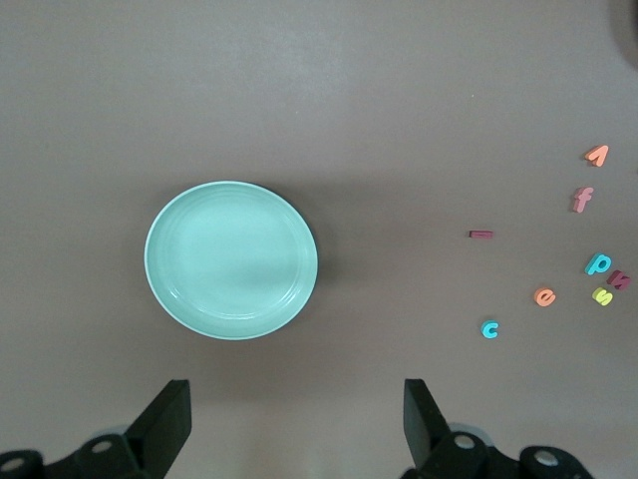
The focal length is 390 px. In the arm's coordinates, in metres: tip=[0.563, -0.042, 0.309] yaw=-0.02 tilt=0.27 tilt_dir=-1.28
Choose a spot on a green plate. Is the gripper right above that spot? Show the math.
Green plate: pixel (231, 251)
Spot straight below the gripper: (290, 212)
Gap right in the picture: about -0.073 m
Gap up in the picture: about -0.051 m
Picture right, in the arm's axes = (cos(yaw), sin(yaw)) = (cos(-0.02), sin(-0.02)) = (1.000, -0.020)
Picture up, in the arm's axes = (-sin(yaw), cos(yaw)) = (0.020, 1.000)
Move = gap right * picture right + gap up * picture up = -0.073 * (1.000, -0.020) + (-0.051) * (0.020, 1.000) = (-0.074, -0.050) m
Goal = tip + move = (0.563, -0.042) + (-0.074, -0.050) = (0.489, -0.092) m
Distance to move = sqrt((-0.074)^2 + (-0.050)^2) = 0.089 m
Lined up (within 0.02 m)? 0.089 >= 0.02, so no
